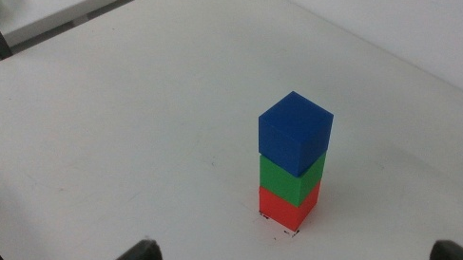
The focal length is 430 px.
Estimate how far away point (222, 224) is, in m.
0.49
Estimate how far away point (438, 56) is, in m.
0.64
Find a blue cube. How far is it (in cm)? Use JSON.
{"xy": [296, 121], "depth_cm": 38.7}
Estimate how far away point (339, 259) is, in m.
0.47
